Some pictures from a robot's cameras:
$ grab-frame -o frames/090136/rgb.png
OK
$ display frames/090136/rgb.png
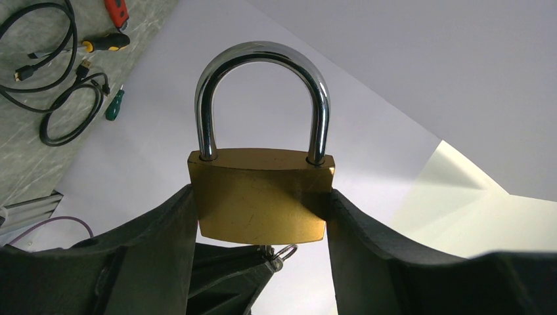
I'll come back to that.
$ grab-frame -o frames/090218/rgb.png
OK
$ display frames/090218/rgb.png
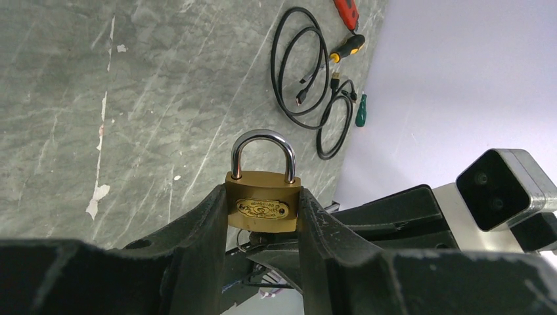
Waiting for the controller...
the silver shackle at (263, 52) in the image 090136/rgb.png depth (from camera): 10.4 cm
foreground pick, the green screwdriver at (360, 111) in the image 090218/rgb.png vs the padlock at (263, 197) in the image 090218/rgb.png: The padlock
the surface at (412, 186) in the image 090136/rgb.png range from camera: 90.5 cm
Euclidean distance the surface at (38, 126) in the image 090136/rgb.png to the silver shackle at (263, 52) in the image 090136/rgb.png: 56.7 cm
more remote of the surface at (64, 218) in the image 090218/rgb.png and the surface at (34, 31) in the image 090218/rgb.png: The surface at (64, 218) in the image 090218/rgb.png
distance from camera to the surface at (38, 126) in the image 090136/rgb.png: 49.1 cm
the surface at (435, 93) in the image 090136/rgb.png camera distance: 73.0 cm
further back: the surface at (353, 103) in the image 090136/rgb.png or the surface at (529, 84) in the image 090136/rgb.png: The surface at (353, 103) in the image 090136/rgb.png
